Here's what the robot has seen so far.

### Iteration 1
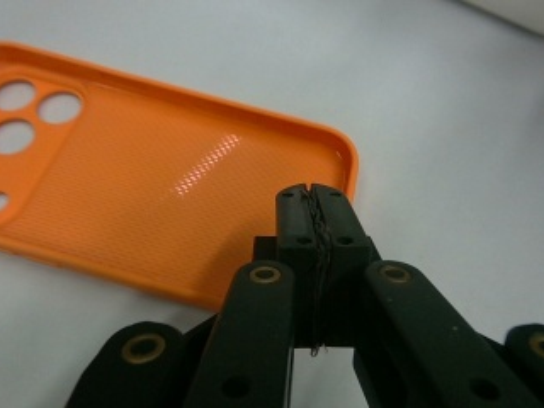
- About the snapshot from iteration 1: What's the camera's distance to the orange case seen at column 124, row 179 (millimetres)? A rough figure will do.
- 134 millimetres
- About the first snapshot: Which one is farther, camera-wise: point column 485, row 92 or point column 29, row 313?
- point column 485, row 92

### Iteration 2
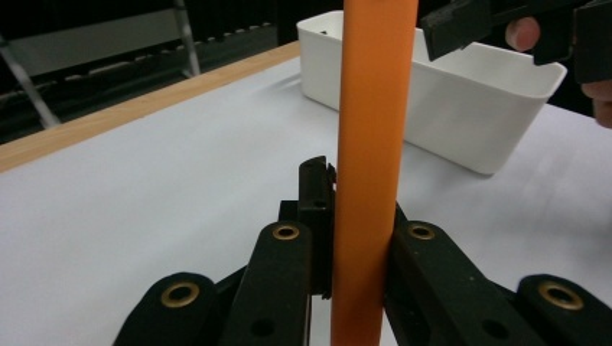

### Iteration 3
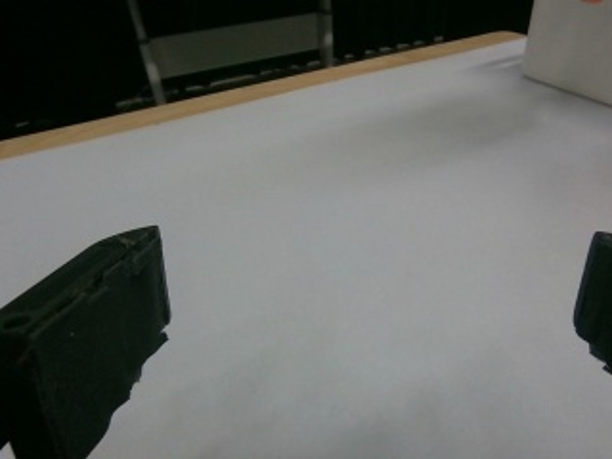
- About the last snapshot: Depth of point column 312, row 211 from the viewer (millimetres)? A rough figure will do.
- 281 millimetres

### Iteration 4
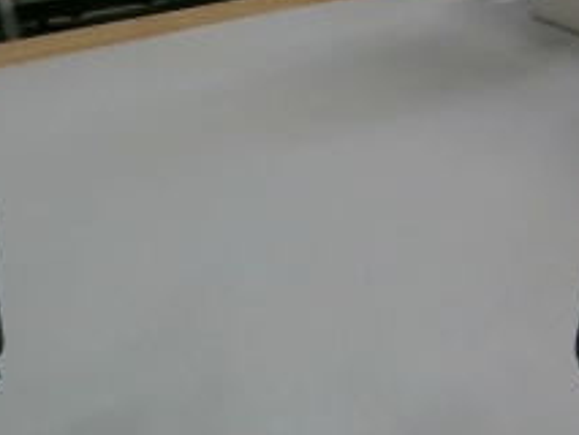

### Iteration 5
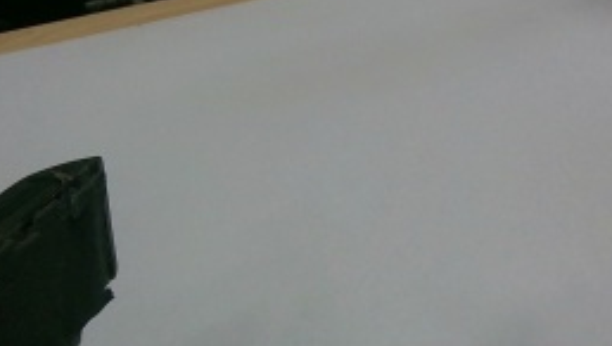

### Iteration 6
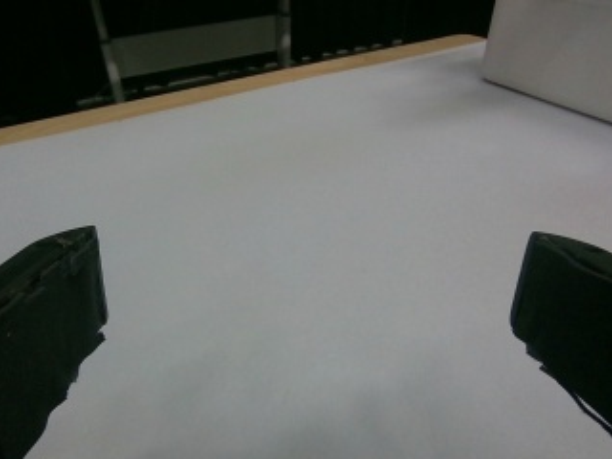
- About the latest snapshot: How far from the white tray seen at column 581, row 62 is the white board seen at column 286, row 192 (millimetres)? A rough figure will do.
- 307 millimetres
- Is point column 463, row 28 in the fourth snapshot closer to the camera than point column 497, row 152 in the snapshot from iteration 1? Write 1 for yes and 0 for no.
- 0
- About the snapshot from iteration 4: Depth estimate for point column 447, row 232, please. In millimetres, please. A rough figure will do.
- 268 millimetres
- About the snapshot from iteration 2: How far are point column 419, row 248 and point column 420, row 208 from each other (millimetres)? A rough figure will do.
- 234 millimetres
